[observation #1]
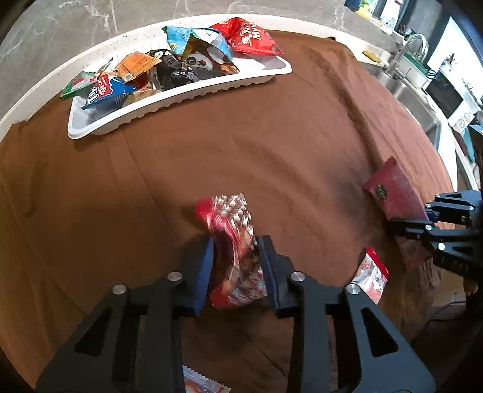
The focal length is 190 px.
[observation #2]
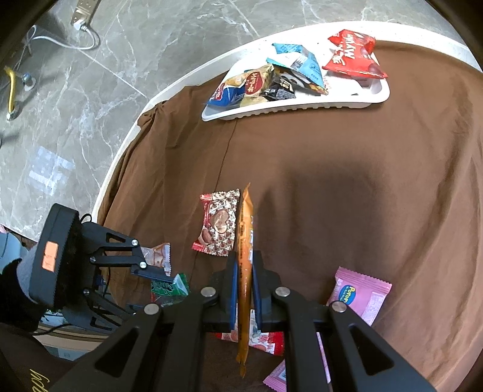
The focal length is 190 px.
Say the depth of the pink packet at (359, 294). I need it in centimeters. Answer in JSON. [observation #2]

{"result_cm": 10.8}

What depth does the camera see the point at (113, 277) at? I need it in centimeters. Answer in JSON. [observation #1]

{"result_cm": 12.1}

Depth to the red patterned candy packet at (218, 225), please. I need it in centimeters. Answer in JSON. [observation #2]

{"result_cm": 20.3}

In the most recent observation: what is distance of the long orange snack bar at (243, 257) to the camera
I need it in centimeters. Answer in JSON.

{"result_cm": 9.2}

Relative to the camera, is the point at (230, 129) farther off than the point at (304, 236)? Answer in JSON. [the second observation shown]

{"result": true}

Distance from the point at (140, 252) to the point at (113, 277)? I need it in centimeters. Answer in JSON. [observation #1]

{"result_cm": 3.5}

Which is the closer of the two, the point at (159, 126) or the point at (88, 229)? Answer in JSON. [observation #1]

{"result": "point at (88, 229)"}

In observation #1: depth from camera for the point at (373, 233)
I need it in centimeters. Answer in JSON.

{"result_cm": 17.2}

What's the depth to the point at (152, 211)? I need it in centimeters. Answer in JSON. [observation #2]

{"result_cm": 31.8}

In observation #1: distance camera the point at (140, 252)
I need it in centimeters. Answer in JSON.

{"result_cm": 13.4}

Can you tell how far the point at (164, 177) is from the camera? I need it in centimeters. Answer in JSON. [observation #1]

{"result_cm": 15.9}

